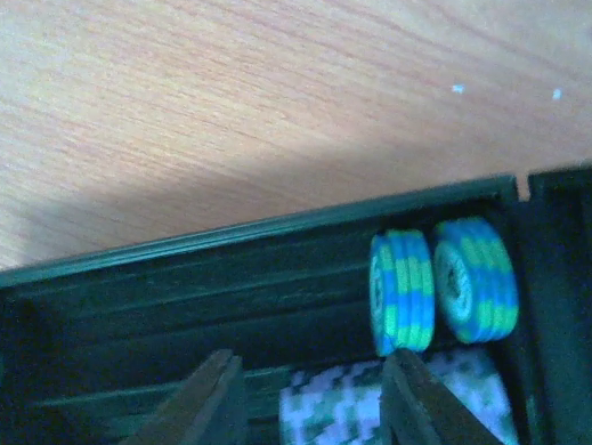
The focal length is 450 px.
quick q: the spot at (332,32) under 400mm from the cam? yes
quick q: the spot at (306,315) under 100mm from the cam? no
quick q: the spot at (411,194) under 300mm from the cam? yes
